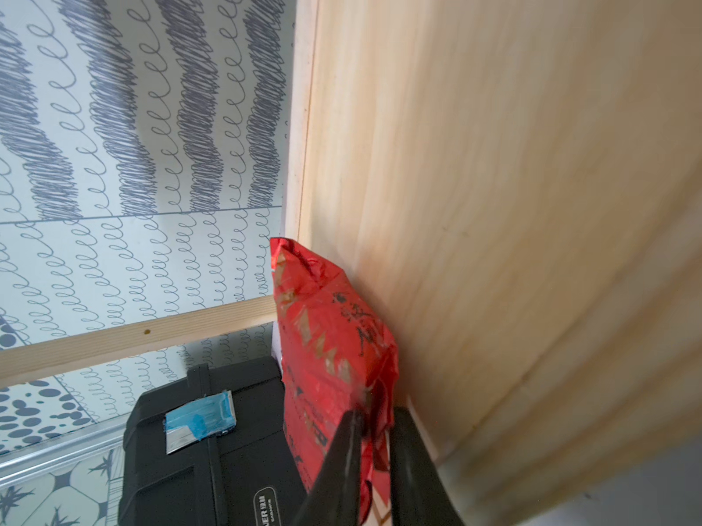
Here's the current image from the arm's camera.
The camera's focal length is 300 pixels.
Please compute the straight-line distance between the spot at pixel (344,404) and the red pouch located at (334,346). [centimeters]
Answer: 1.7cm.
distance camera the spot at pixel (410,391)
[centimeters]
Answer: 10.3cm.
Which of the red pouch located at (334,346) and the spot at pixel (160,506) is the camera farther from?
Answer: The spot at pixel (160,506).
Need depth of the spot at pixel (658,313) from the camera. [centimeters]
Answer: 3.8cm.
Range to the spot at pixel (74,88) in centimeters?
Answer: 22.4cm.
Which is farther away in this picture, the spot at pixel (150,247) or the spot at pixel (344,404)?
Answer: The spot at pixel (150,247).
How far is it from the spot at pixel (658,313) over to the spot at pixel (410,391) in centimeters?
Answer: 7.7cm.
